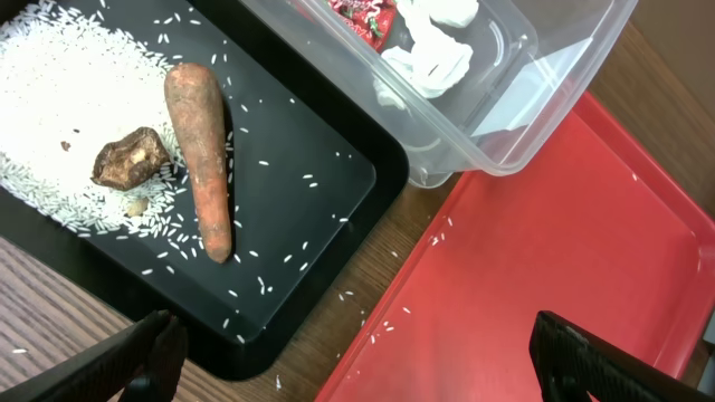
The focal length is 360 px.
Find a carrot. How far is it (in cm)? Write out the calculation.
Pixel: (192, 93)
Endpoints: (185, 64), (231, 248)
Apparent size = √((231 − 185)² + (248 − 64)²) = 190 px
Actual size ≈ 11.9 cm
Distance = focal length × actual size / apparent size = 360 × 11.9 / 190 = 22.5 cm
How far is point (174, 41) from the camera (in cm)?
25.0
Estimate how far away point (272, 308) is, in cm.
25.9
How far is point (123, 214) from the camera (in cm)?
23.6
